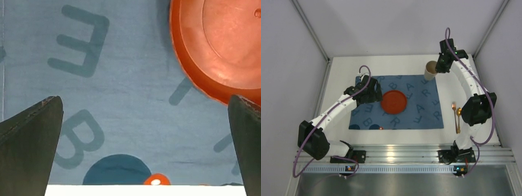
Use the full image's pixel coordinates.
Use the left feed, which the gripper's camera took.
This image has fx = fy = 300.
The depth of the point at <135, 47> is 0.266 meters.
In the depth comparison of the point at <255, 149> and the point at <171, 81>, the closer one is the point at <255, 149>.
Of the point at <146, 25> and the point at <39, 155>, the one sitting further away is the point at <146, 25>.
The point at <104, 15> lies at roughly 0.254 meters from the camera.
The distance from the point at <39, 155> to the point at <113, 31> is 0.161 meters.
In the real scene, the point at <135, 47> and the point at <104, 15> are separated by 0.040 meters, point to point.
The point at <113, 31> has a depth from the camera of 0.259 meters.
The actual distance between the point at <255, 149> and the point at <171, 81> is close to 0.171 meters.
